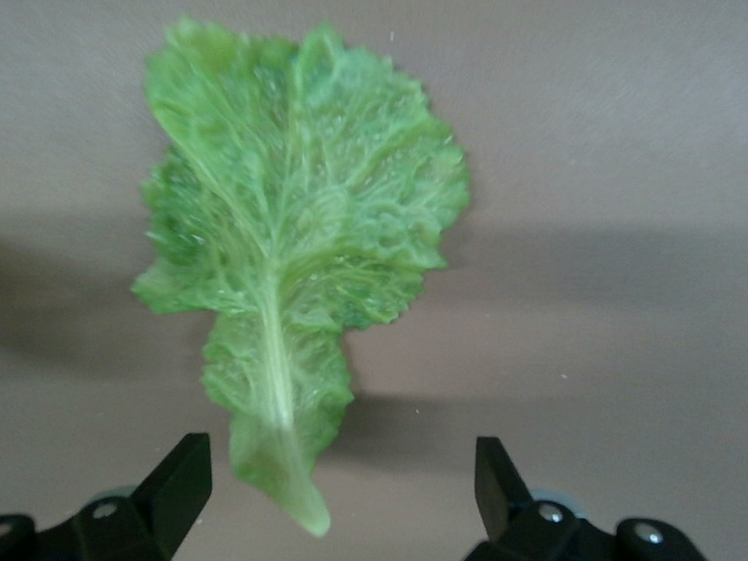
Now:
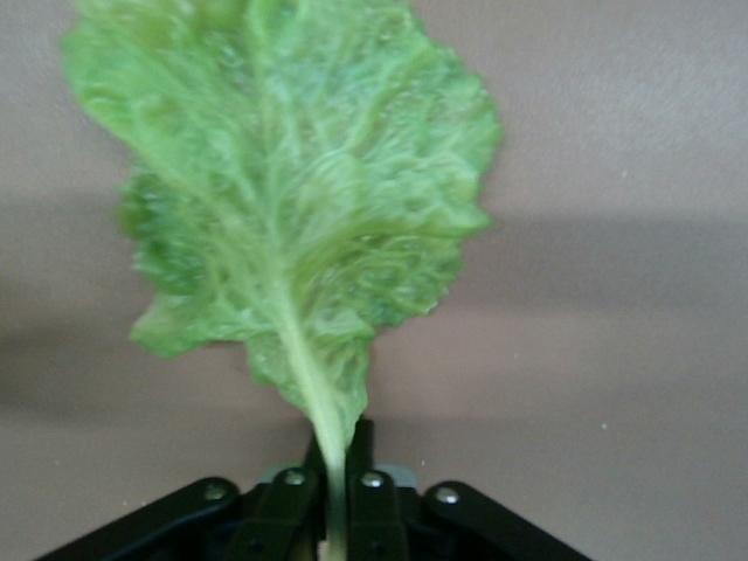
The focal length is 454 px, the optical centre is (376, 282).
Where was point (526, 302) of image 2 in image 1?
[495, 267]
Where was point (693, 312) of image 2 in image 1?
[635, 275]
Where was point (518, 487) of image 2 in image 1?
[493, 429]
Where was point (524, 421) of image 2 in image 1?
[496, 370]
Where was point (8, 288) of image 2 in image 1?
[62, 261]
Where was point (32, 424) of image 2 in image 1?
[79, 379]
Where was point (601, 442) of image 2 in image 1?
[562, 388]
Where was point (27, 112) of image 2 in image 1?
[81, 115]
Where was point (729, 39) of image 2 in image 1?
[651, 49]
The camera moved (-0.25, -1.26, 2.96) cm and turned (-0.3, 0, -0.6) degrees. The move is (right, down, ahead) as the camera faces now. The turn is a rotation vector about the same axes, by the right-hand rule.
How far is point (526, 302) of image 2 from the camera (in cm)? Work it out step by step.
Same point in image 1: (495, 267)
Lens distortion: small
Without the rotation = (495, 267) rotated by (0.3, 0, 0.6) degrees = (495, 266)
Parallax in y = 266 − 302 = -36 px
Pixels from centre = 266 − 282 = -16 px
Depth = (focal length × move down − pixels from centre × move ahead) ÷ parallax = (454 × (-1.26) − (-16) × 2.96) ÷ (-36) = (-572.04 − (-47.36)) ÷ (-36) = -524.68 ÷ (-36) = 14.6 cm
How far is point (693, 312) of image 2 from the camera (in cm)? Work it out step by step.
Same point in image 1: (635, 275)
Lens distortion: small
Without the rotation = (635, 275) rotated by (0.3, 0, 0.6) degrees = (635, 275)
Parallax in x = 635 − 693 = -58 px
Pixels from centre = 635 − 376 = 259 px
Depth = (focal length × move right − pixels from centre × move ahead) ÷ parallax = (454 × (-0.25) − 259 × 2.96) ÷ (-58) = (-113.5 − 766.64) ÷ (-58) = -880.14 ÷ (-58) = 15.2 cm
